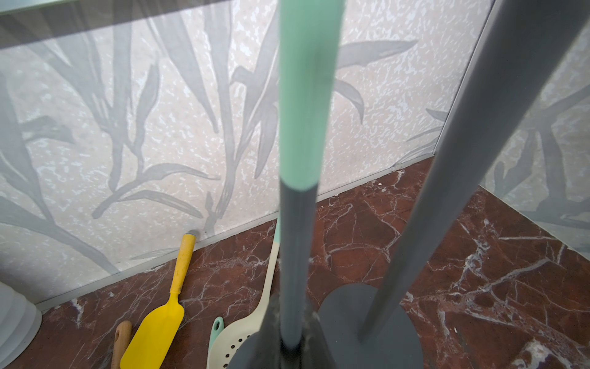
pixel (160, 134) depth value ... 0.313 meters
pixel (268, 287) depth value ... 0.344 meters
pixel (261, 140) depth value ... 0.375 meters
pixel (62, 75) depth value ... 0.239 meters
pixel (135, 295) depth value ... 0.380 meters
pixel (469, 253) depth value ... 0.348 meters
